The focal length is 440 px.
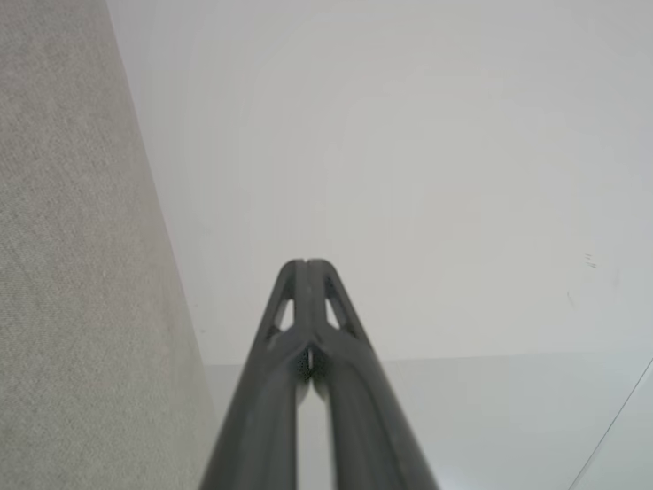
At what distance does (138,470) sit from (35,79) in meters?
0.278

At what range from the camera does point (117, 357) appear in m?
0.290

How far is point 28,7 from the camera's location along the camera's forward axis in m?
0.198

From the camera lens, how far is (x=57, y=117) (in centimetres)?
22.3

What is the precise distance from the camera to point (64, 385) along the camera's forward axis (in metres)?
0.232

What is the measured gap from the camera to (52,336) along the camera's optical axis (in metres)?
0.222

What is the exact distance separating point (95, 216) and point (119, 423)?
0.141 meters

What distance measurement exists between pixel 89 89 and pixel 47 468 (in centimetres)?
21.6

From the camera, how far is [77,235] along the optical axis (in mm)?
245

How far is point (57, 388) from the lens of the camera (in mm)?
226

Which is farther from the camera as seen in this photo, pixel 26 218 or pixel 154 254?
pixel 154 254

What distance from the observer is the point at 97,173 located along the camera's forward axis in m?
0.268

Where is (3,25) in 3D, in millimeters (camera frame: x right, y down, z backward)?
(-150, -101, -181)

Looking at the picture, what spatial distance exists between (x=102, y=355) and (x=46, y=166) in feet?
0.410

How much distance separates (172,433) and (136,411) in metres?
0.096

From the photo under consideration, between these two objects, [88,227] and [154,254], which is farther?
[154,254]

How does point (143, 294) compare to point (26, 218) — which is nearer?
point (26, 218)

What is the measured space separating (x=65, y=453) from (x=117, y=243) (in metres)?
0.128

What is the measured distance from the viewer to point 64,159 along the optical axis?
0.230m

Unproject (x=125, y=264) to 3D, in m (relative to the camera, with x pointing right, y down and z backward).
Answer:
(-0.145, 0.014, -0.305)

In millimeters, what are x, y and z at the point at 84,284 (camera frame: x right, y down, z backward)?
(-144, 24, -251)
